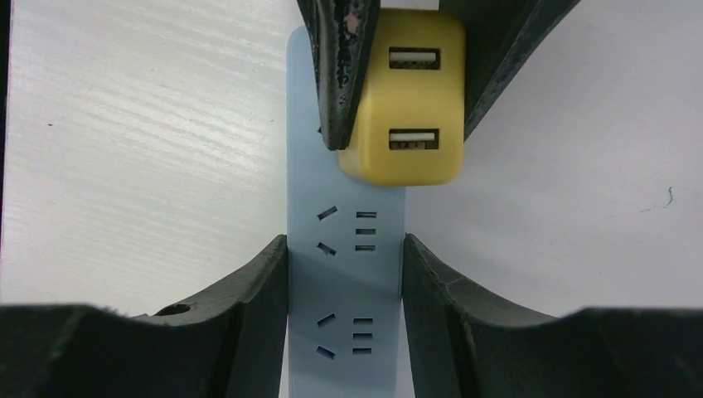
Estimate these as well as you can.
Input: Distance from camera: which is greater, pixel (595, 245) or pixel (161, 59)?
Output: Pixel (595, 245)
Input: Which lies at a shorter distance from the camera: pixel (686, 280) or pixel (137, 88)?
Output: Pixel (137, 88)
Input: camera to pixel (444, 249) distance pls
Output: 182 millimeters
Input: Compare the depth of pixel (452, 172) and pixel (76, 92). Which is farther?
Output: Pixel (76, 92)
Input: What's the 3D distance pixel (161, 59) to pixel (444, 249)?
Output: 155 millimeters
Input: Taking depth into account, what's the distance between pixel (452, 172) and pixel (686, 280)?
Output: 203 millimeters
